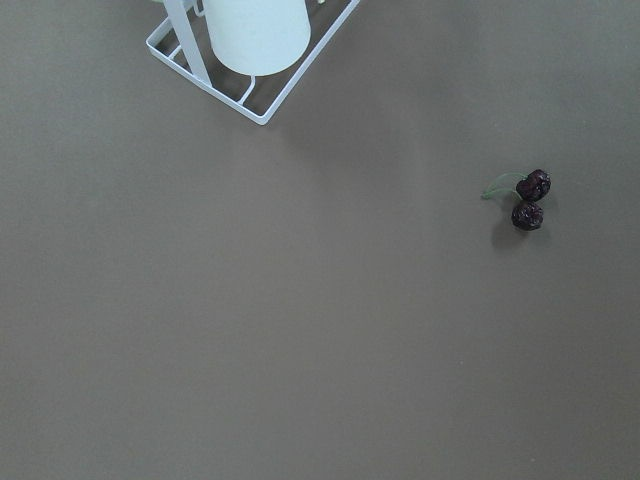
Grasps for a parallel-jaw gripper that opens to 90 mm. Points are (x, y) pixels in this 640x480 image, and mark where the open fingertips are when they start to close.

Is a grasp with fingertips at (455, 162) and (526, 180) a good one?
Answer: No

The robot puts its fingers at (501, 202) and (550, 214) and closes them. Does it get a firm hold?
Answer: Yes

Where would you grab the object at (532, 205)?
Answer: [[501, 197], [551, 209]]

